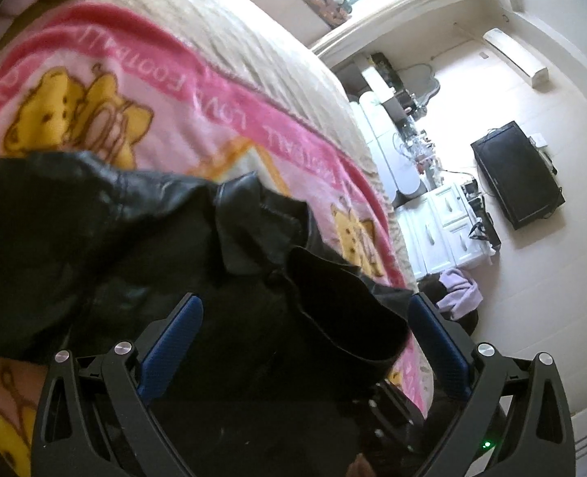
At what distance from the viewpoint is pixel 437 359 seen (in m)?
0.077

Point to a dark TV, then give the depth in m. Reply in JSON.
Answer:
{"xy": [515, 171], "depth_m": 1.243}

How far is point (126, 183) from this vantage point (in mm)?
186

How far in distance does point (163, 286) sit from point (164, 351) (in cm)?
15.1

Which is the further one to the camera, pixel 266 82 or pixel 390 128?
pixel 390 128

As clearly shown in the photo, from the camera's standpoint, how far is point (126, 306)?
17.1 centimetres

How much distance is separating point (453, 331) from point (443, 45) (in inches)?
128.90

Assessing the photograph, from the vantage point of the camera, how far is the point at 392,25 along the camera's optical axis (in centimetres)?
169.1

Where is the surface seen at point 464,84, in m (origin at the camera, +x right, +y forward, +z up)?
(1.649, 1.669, 1.482)

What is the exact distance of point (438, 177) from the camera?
5.114 feet

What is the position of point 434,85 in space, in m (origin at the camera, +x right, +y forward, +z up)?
(1.424, 1.910, 1.551)

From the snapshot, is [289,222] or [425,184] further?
[425,184]

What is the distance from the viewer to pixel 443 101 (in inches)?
71.68

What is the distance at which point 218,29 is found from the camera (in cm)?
51.3

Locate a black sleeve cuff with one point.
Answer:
[344,314]

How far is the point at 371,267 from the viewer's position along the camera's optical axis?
1.877ft

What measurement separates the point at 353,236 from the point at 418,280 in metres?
1.048

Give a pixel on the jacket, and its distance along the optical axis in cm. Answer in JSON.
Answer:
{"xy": [100, 232], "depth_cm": 15.8}

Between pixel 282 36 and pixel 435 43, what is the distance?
2.227 meters

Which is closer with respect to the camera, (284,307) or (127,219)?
(127,219)
